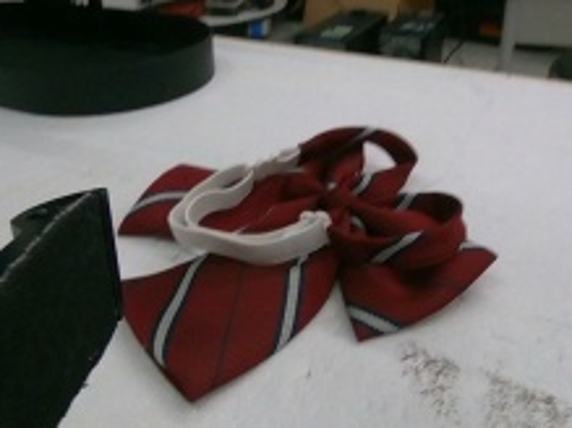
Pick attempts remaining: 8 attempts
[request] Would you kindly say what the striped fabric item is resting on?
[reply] On a white tabletop.
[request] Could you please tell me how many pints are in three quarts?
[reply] There are 6 pints in three quarts.
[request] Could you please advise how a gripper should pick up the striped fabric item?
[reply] Gently pinch its central knot.
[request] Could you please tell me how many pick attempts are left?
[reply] There are 8 attempts left.
[request] Judging from the image, how far is point (220, 210) from the white strap at (301, 244)? In mm, please.
[reply] 55
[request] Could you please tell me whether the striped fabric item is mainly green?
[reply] No, it is mainly dark red.
[request] Depth-wise, how much farther is point (95, 3) than point (220, 210)? In mm, please.
[reply] 242
